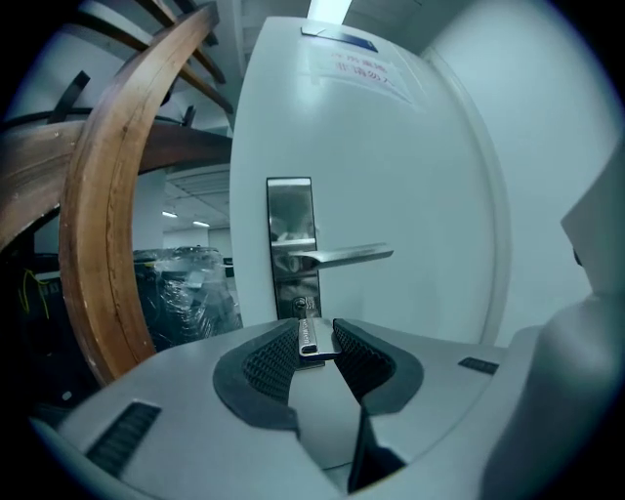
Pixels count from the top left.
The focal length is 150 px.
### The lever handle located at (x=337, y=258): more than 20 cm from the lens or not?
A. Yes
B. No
B.

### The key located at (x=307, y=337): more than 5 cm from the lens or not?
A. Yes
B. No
A.

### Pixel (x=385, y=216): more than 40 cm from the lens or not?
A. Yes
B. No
B.

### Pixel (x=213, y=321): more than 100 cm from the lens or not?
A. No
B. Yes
A.

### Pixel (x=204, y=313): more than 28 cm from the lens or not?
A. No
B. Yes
B.

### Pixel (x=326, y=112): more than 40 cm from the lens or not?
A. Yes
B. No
B.

